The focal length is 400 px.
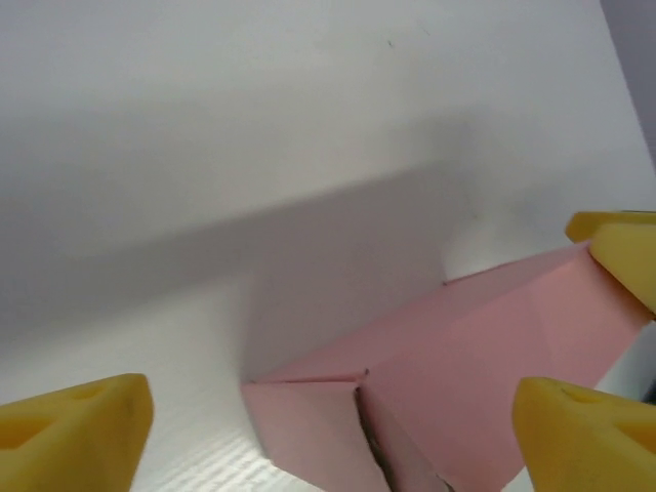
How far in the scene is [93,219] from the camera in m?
0.165

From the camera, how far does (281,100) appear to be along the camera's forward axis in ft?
0.725

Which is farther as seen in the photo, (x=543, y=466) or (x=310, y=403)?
(x=310, y=403)

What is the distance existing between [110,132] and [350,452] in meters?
0.159

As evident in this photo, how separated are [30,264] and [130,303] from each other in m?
0.039

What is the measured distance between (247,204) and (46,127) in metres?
0.088

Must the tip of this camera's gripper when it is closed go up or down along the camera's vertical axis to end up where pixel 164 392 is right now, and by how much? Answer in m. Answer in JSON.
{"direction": "down", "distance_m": 0.027}

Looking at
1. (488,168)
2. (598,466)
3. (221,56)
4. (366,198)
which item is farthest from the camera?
(488,168)

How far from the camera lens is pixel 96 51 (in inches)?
6.88

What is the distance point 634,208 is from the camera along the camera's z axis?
43.8cm

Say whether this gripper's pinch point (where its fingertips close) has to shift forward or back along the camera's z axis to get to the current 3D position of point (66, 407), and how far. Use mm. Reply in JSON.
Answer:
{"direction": "back", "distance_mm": 19}

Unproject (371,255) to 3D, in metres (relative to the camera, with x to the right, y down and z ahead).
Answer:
(0.028, 0.006, 0.238)

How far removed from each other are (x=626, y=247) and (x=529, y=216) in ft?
0.643

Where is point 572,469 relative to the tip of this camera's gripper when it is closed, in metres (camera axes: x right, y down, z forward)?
(0.042, 0.006, -0.022)

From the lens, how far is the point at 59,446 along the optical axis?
0.217 feet

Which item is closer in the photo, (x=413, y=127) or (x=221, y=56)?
(x=221, y=56)

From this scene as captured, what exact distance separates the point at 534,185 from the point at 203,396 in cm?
30.8

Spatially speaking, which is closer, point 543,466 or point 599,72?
point 543,466

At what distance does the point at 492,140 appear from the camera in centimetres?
31.9

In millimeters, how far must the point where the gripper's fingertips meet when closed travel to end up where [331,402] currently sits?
27

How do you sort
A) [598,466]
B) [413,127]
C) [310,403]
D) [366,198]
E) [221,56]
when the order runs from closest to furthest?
[598,466] < [310,403] < [221,56] < [366,198] < [413,127]

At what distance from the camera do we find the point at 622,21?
49.9cm

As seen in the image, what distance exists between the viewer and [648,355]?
0.402 m

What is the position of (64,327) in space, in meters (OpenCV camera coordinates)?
(-0.101, 0.031, 0.154)

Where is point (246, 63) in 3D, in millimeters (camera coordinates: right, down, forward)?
(-42, -97, 213)

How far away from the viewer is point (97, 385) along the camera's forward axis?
0.276ft

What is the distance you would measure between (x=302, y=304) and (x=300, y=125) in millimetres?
99
